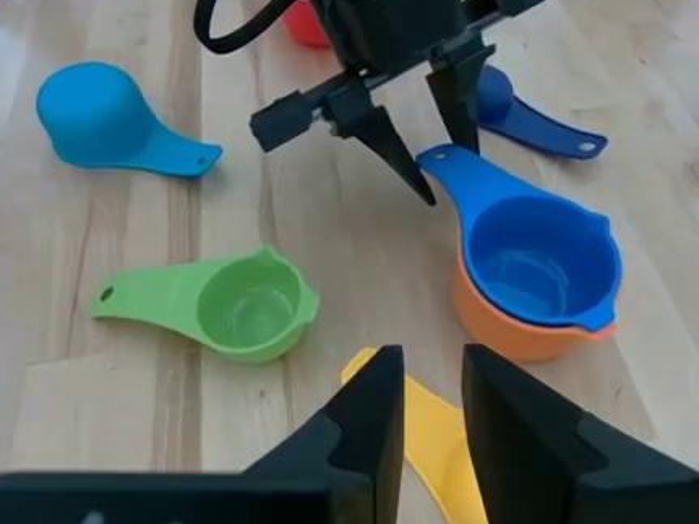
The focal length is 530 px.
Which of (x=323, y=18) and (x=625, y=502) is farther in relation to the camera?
(x=323, y=18)

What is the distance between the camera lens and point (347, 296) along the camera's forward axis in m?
0.312

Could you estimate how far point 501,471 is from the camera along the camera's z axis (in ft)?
0.257

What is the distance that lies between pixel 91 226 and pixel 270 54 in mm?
200

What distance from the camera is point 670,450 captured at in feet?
0.850

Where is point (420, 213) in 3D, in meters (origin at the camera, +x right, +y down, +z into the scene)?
(0.047, -0.032, 0.345)

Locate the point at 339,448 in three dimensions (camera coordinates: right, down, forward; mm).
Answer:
(-1, 23, 63)

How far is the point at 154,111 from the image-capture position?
40.1cm

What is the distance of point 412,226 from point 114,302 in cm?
18.2

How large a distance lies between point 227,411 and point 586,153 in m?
0.285

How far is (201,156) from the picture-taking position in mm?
358

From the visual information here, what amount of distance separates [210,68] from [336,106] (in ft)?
0.636

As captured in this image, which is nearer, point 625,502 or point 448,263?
point 625,502

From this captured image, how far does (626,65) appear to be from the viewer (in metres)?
0.427

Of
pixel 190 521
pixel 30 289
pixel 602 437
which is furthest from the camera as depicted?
pixel 30 289

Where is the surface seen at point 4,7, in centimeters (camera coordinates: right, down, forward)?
(-29.9, -22.0, 47.4)

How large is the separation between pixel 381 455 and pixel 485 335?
215 mm

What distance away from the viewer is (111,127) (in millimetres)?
356

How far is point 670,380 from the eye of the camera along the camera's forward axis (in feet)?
0.917

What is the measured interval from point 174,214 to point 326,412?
29.9 cm

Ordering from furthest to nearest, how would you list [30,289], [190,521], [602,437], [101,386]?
1. [30,289]
2. [101,386]
3. [602,437]
4. [190,521]

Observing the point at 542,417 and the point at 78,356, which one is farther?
the point at 78,356

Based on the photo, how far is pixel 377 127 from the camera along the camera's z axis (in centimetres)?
29.1
